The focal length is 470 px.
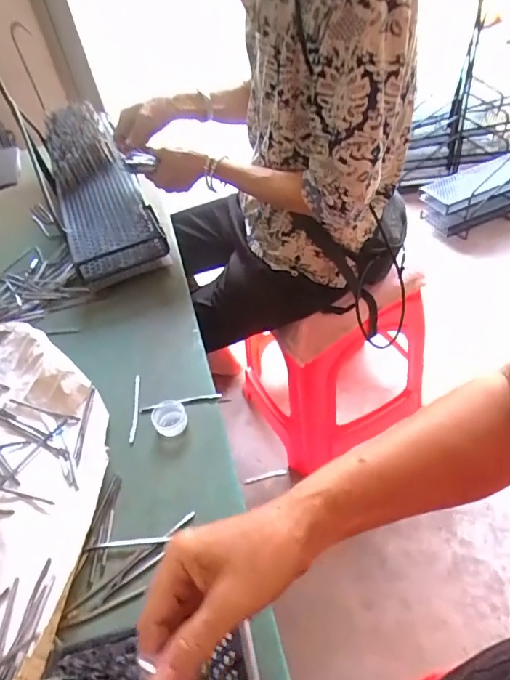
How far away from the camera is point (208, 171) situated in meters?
0.748

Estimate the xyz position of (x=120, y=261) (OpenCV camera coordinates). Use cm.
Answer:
(-22.6, -13.2, 79.9)

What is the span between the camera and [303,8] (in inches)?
22.36

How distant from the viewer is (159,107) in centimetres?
84.5

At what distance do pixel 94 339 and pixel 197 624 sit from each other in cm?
53.6

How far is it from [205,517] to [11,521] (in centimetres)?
21.1

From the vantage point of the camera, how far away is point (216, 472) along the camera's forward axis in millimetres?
536

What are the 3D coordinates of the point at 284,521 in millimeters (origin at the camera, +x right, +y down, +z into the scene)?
(18, 110, 288)

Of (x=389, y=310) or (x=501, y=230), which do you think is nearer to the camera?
(x=389, y=310)

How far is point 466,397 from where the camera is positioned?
1.167 ft

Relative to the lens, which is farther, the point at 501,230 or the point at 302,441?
the point at 501,230

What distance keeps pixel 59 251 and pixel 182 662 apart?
0.808 meters

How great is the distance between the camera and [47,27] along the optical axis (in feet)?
5.867

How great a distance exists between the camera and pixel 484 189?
1756 mm

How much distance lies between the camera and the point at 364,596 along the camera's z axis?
98.4 cm

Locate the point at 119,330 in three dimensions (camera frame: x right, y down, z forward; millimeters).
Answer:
(-209, -14, 731)

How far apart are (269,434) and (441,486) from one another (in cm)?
93.8

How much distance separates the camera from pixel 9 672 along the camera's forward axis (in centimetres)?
40.7

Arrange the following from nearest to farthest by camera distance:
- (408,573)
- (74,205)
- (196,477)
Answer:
(196,477) < (74,205) < (408,573)

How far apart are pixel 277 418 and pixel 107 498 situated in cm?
64.1

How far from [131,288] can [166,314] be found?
0.095 meters

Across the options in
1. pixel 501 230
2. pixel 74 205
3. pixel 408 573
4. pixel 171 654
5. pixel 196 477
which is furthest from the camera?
pixel 501 230
